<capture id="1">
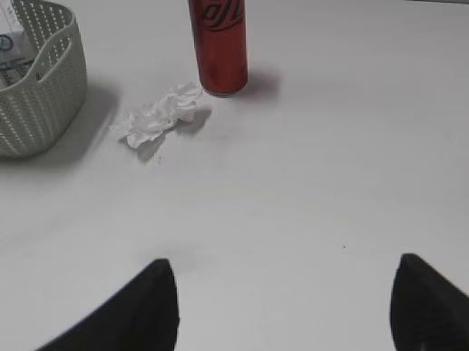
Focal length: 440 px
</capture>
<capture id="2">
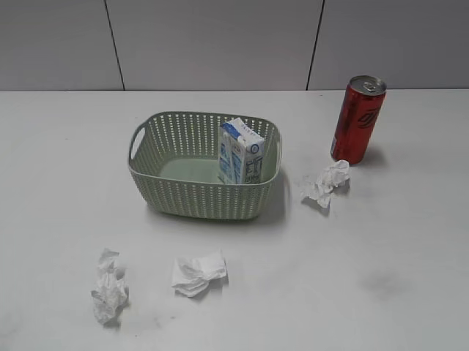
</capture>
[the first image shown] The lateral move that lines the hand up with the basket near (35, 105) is 20.8 centimeters to the left.
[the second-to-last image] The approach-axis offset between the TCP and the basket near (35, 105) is 28.6 centimeters.
